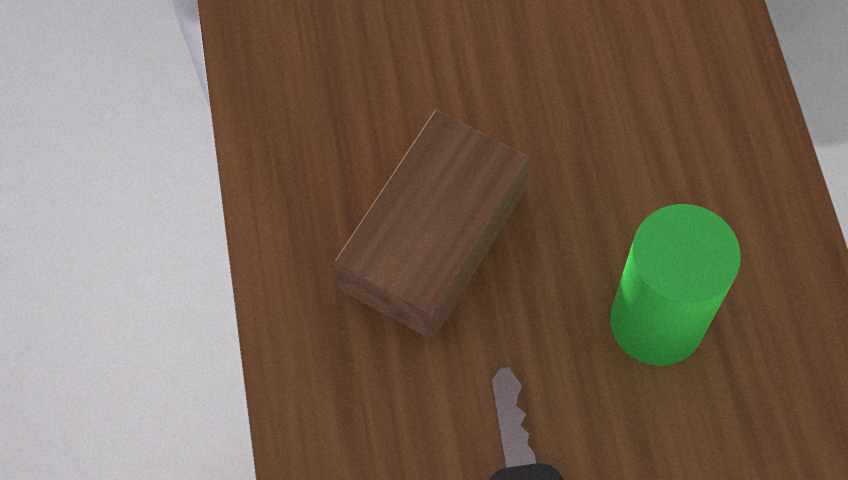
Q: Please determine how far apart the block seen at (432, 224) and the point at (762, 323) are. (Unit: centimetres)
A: ~10.0 cm
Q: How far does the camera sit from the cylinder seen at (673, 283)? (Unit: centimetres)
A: ~32.0 cm
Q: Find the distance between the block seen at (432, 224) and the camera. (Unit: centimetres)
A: ~35.9 cm
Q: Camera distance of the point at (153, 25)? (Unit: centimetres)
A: ~112.5 cm
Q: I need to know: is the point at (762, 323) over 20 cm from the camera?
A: yep
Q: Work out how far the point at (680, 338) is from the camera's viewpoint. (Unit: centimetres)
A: ~34.3 cm
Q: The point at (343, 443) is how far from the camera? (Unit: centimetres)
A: ~35.7 cm
